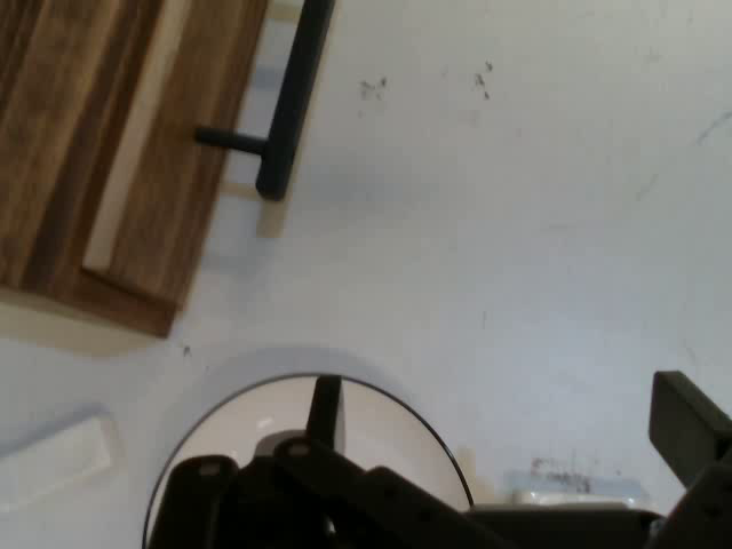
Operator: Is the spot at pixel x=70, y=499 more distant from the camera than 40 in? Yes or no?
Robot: no
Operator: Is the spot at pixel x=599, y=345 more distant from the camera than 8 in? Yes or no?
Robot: yes
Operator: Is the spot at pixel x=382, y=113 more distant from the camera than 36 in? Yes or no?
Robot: no
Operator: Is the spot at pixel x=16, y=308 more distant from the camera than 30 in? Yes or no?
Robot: no
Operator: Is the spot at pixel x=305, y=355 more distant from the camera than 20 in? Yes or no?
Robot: no
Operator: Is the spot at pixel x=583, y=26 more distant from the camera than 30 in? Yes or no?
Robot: no
